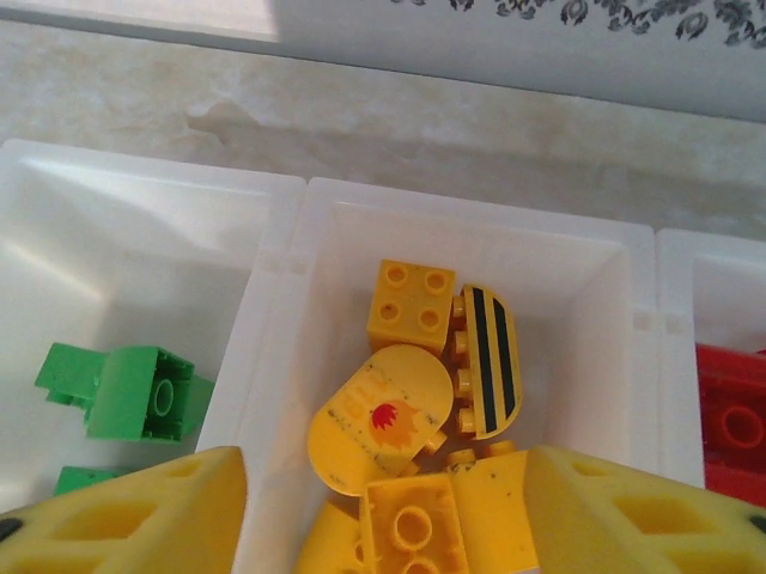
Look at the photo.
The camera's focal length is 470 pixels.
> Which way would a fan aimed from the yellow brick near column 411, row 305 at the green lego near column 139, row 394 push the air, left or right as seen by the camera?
left
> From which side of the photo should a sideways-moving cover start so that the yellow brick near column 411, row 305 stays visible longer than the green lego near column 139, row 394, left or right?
left
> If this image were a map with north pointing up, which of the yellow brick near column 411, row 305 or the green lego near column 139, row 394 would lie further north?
the yellow brick
